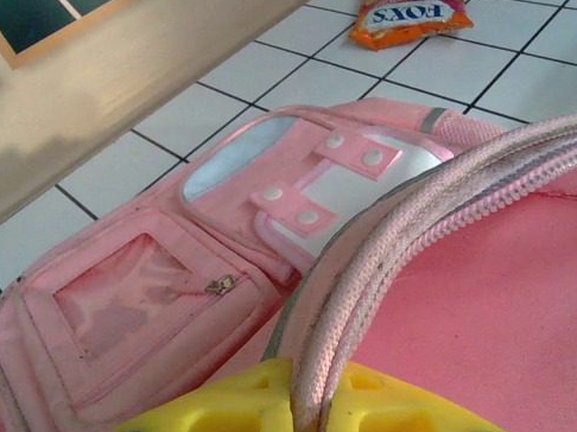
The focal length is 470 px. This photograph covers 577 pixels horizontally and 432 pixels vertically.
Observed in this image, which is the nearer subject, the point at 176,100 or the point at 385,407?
the point at 385,407

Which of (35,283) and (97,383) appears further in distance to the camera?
(35,283)

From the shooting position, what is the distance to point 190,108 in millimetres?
528

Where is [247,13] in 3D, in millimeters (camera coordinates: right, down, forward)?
(-54, -269, 620)

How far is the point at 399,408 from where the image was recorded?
0.233 feet

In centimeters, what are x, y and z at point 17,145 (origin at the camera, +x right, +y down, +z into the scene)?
(-27.7, -7.2, 47.6)

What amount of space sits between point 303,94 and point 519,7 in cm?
27.2

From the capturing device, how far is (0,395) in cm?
23.8

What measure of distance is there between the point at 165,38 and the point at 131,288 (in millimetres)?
378

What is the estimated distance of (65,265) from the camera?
287mm

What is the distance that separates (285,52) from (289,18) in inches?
3.40

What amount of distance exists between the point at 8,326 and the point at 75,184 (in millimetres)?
241

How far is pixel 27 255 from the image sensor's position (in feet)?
1.395

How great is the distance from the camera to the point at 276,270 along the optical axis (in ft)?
0.828

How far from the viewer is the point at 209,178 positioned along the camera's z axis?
0.317 metres

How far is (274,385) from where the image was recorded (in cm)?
7.9

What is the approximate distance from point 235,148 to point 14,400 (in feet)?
0.636

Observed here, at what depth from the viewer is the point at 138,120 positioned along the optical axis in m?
0.539

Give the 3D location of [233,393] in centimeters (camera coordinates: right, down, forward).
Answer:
(-0.9, 2.9, 7.6)

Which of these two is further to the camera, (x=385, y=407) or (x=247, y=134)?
(x=247, y=134)

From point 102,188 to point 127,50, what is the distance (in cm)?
16.7

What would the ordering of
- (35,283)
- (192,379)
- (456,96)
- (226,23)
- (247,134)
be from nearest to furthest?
(192,379) → (35,283) → (247,134) → (456,96) → (226,23)

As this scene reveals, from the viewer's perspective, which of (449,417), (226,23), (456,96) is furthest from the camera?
(226,23)
